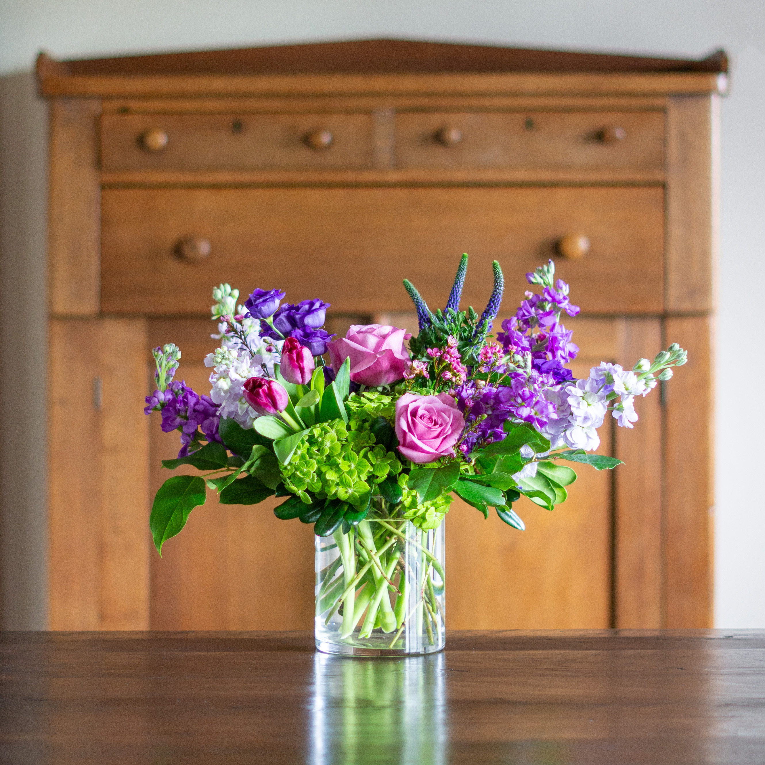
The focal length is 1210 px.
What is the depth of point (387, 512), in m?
1.167
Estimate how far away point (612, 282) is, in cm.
207.0
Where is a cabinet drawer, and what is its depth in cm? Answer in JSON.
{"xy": [377, 245], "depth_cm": 207.4}
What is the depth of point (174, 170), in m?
2.076
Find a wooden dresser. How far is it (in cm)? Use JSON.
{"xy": [349, 244], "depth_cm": 207.4}
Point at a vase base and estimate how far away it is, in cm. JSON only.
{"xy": [371, 651], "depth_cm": 117.8}
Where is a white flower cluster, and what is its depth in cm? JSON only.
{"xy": [238, 358], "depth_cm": 116.0}
